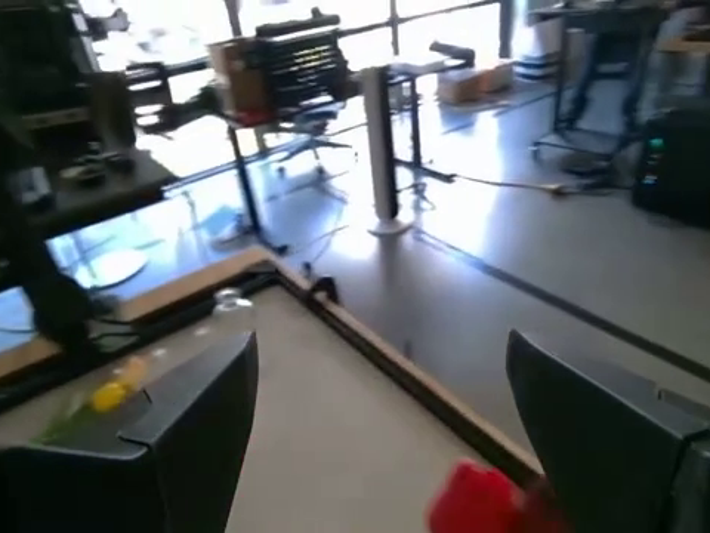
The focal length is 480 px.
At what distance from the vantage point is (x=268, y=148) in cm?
407.7

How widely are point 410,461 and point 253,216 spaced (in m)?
2.636

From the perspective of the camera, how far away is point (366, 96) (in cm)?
255.6

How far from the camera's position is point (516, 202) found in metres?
3.020

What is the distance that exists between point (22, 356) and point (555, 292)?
2.059 m

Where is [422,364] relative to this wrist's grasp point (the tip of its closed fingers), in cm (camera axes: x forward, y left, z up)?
(181.8, -26.2, -37.7)

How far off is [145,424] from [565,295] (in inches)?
92.63

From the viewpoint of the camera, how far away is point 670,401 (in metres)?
0.071

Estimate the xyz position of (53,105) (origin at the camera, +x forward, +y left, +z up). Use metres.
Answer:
(0.351, 0.225, 0.120)

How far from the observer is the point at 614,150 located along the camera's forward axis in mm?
3252

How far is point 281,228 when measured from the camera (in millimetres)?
3089

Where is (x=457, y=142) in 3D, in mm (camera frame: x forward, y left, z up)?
(4003, -858, 1032)

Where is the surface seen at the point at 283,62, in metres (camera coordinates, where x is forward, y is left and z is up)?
(2.356, 0.356, 1.008)

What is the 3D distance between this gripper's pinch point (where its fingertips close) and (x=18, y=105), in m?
0.371

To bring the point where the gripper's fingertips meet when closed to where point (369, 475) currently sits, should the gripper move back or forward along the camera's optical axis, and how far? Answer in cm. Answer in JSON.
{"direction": "forward", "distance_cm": 46.6}

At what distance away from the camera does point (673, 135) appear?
8.386 feet

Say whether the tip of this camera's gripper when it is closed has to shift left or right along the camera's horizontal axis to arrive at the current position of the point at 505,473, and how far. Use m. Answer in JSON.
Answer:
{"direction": "right", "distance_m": 0.165}

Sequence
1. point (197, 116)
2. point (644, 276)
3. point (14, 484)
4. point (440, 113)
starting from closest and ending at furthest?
point (14, 484) → point (644, 276) → point (197, 116) → point (440, 113)

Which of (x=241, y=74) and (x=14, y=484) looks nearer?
(x=14, y=484)

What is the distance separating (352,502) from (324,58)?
2.357 meters

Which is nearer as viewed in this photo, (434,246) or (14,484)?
(14,484)

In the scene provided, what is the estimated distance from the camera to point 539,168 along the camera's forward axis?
3.377 m

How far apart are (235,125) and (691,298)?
2.285 m

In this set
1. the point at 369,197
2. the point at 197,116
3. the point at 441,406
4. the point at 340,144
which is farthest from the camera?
the point at 340,144

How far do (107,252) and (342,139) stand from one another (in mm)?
1977

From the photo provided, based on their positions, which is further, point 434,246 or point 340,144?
point 340,144

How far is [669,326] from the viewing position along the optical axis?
1.957 metres
